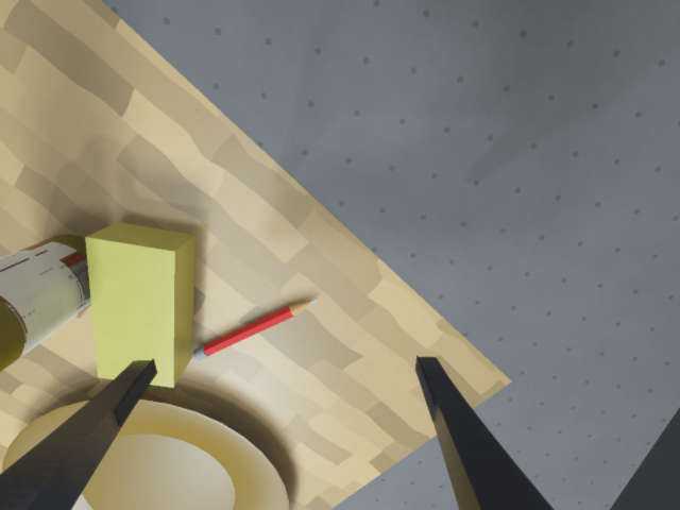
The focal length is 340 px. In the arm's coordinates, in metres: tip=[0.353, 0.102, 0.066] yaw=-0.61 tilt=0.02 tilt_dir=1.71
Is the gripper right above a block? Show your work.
Block: at (141, 299)
Where the gripper would land: (307, 264)
Offset right in the image ≈ -0.097 m
Offset up in the image ≈ -0.010 m
Image right, in the arm's axes = (cos(yaw), sin(yaw)) = (cos(-0.61), sin(-0.61)) = (0.820, -0.573)
Image up, in the arm's axes = (-sin(yaw), cos(yaw)) = (0.573, 0.820)
Move = offset right · image right + offset up · image up = -0.097 · (0.820, -0.573) + (-0.010) · (0.573, 0.820) = (-0.085, 0.047) m
New position = tip + move = (0.353, 0.102) + (-0.085, 0.047) = (0.268, 0.149) m
Length of the move = √((-0.085)² + 0.047²) = 0.097 m
Lined up (within 0.02 m)? 0.097 ≥ 0.02, so no
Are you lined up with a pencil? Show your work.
Pencil: at (250, 329)
Where the gripper would land: (307, 264)
Offset right in the image ≈ -0.041 m
Offset up in the image ≈ -0.046 m
Image right, in the arm's axes = (cos(yaw), sin(yaw)) = (cos(-0.61), sin(-0.61)) = (0.820, -0.573)
Image up, in the arm's axes = (-sin(yaw), cos(yaw)) = (0.573, 0.820)
Move = offset right · image right + offset up · image up = -0.041 · (0.820, -0.573) + (-0.046) · (0.573, 0.820) = (-0.060, -0.014) m
New position = tip + move = (0.353, 0.102) + (-0.060, -0.014) = (0.293, 0.088) m
Length of the move = √((-0.060)² + (-0.014)²) = 0.062 m
Lined up (within 0.02 m)? 0.062 ≥ 0.02, so no
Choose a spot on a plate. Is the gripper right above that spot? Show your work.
Plate: at (168, 463)
Where the gripper would land: (307, 264)
Offset right in the image ≈ -0.123 m
Offset up in the image ≈ -0.181 m
Image right, in the arm's axes = (cos(yaw), sin(yaw)) = (cos(-0.61), sin(-0.61)) = (0.820, -0.573)
Image up, in the arm's axes = (-sin(yaw), cos(yaw)) = (0.573, 0.820)
Move = offset right · image right + offset up · image up = -0.123 · (0.820, -0.573) + (-0.181) · (0.573, 0.820) = (-0.205, -0.078) m
New position = tip + move = (0.353, 0.102) + (-0.205, -0.078) = (0.148, 0.024) m
Length of the move = √((-0.205)² + (-0.078)²) = 0.219 m
Lined up (within 0.02 m)? 0.219 ≥ 0.02, so no
